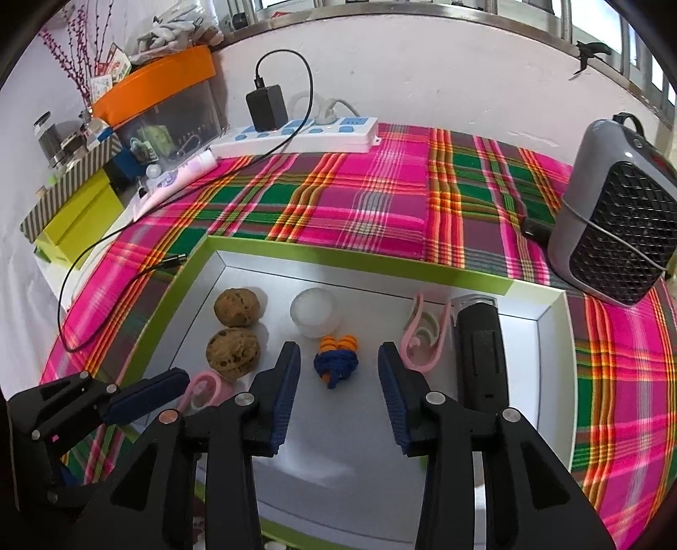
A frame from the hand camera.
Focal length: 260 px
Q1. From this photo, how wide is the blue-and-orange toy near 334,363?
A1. I'd put it at 0.9 in.

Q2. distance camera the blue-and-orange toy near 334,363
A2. It's roughly 5.0 in from the lens.

